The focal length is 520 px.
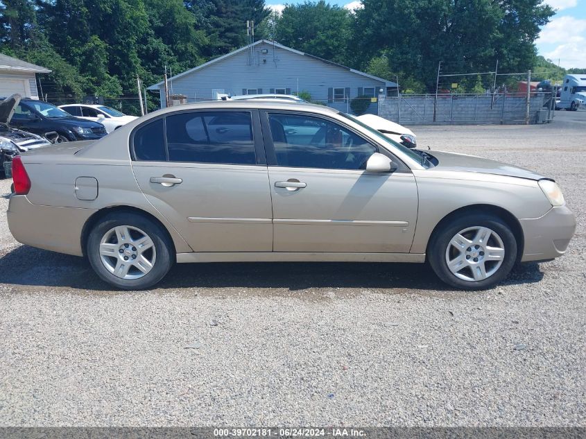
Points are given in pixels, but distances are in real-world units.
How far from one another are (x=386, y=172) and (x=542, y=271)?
2.03m

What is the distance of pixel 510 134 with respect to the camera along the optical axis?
23.9 meters

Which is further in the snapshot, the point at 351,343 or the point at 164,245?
the point at 164,245

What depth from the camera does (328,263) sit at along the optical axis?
5.57 metres

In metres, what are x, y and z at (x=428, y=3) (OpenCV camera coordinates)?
(10.70, -17.12, 41.34)

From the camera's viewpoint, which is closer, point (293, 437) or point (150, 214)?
point (293, 437)

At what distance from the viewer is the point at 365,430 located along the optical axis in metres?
2.88

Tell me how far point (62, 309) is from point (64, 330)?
45 centimetres

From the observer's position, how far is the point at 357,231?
466 cm

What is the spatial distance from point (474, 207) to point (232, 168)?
218 cm

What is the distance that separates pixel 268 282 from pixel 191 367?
1629 mm

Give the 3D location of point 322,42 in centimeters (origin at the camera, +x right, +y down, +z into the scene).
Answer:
(329, -1997, 5900)

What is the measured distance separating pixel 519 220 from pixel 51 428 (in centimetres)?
394

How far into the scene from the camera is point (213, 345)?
3807 mm

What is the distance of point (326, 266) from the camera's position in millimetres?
5453

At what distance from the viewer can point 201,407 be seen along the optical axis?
3.09 metres

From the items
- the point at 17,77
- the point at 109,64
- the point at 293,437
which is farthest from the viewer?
the point at 109,64

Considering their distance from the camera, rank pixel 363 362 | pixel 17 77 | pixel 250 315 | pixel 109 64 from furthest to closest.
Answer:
pixel 109 64 → pixel 17 77 → pixel 250 315 → pixel 363 362

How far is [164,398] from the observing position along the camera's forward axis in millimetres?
3182

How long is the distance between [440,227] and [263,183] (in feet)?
5.34

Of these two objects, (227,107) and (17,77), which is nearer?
(227,107)

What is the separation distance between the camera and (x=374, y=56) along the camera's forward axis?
5003 cm

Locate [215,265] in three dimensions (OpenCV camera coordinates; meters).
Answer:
(-0.82, 0.49, 5.52)
